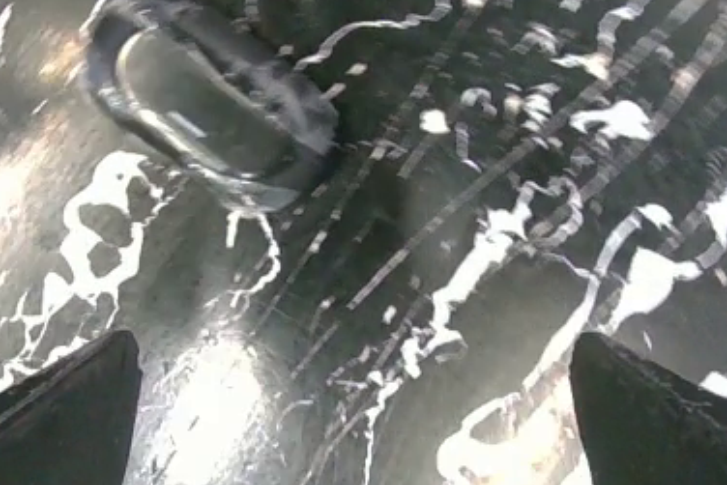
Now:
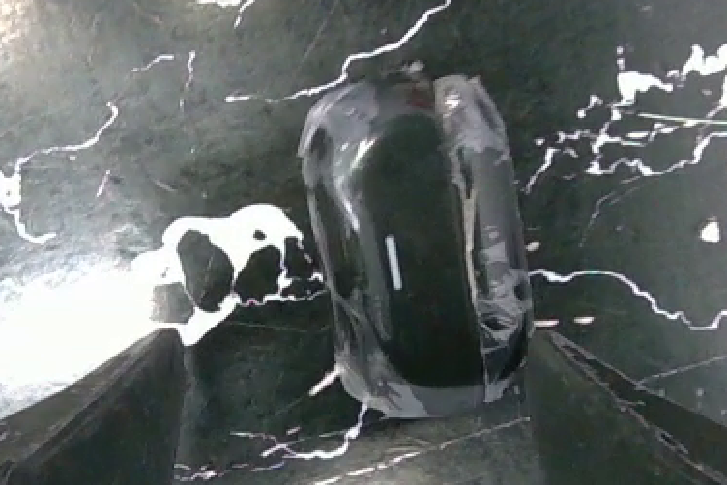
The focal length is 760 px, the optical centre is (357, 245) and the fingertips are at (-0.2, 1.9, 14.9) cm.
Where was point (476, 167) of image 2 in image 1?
[184, 25]
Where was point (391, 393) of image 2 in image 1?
[257, 198]
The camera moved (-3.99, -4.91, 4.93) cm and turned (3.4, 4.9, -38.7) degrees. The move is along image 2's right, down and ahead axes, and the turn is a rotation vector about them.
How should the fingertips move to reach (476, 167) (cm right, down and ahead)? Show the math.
Same point in image 1: (184, 25)
Lens distortion: small
Without the rotation = (184, 25) rotated by (-3.4, -4.9, 38.7) degrees = (285, -13)
Disparity in x = 285 - 476 = -191 px
Pixels from centre = 285 - 357 = -72 px
Depth = (focal length * move right - pixels from centre * move ahead) / disparity = (760 * (-3.99) - (-72) * 4.93) / (-191) = (-3032.4 - (-354.96)) / (-191) = -2677.44 / (-191) = 14.0 cm
Right of the camera = (x - centre x) * depth / focal length = (476 - 357) * 14.0 / 760 = 2.2 cm
Down from the camera = (y - centre y) * depth / focal length = (167 - 245) * 14.0 / 760 = -1.4 cm
From the fingertips = (right, down, depth) - fingertips = (2.2, -1.4, 14.0) - (-0.2, 1.9, 14.9) = (2.4, -3.3, -0.9) cm
If I closed now, would that point be between the fingertips? no
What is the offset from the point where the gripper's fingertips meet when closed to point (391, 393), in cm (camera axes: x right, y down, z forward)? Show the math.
Same point in image 1: (257, 198)
Lens distortion: small
Without the rotation = (257, 198) rotated by (-3.4, -4.9, 38.7) degrees = (233, 166)
Disparity in y = 166 - 393 = -227 px
Pixels from centre = 166 - 245 = -79 px
Depth = (focal length * move down - pixels from centre * move ahead) / disparity = (760 * (-4.91) - (-79) * 4.93) / (-227) = (-3731.6 - (-389.47)) / (-227) = -3342.13 / (-227) = 14.7 cm
Right of the camera = (x - centre x) * depth / focal length = (391 - 357) * 14.7 / 760 = 0.7 cm
Down from the camera = (y - centre y) * depth / focal length = (393 - 245) * 14.7 / 760 = 2.9 cm
From the fingertips = (right, down, depth) - fingertips = (0.7, 2.9, 14.7) - (-0.2, 1.9, 14.9) = (0.9, 1.0, -0.2) cm
If I closed now, would that point be between the fingertips? yes
